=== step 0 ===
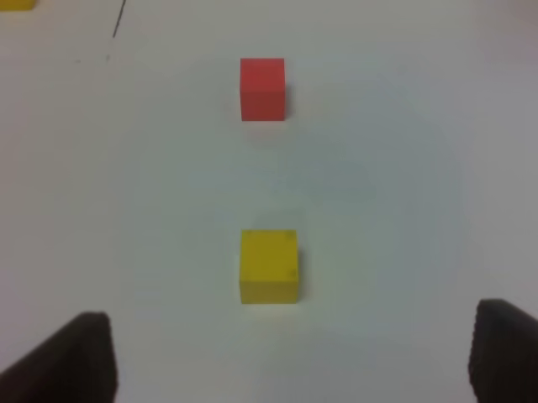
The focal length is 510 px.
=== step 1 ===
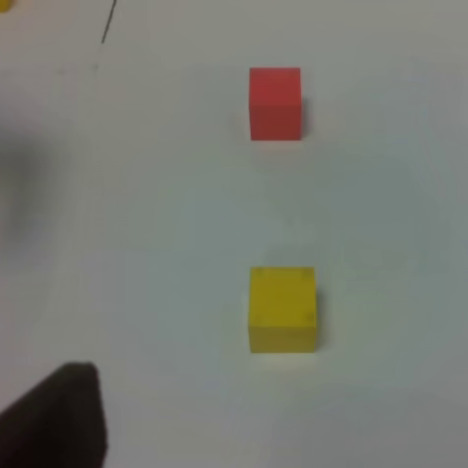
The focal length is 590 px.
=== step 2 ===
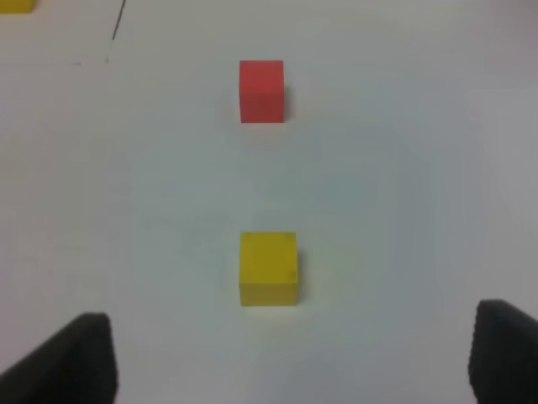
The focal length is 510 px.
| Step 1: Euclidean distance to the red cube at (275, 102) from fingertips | 343mm. |
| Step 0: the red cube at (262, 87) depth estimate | 439mm. |
